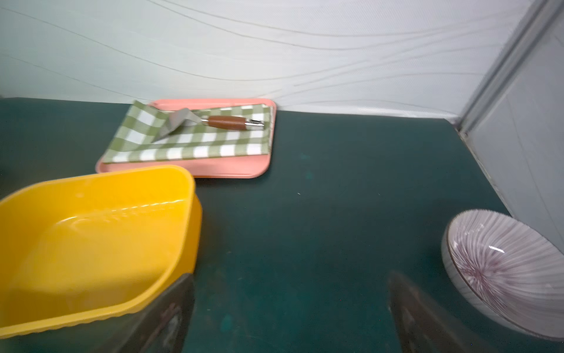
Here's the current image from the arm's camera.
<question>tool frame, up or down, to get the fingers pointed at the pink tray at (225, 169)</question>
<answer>down</answer>
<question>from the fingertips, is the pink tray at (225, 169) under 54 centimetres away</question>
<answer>yes</answer>
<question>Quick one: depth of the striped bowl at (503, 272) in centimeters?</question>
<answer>23</answer>
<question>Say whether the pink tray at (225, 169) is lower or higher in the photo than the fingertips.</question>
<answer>higher</answer>
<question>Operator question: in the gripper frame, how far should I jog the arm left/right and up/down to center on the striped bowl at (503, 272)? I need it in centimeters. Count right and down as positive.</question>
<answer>(26, 12)</answer>
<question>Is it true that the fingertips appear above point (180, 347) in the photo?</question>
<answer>yes</answer>
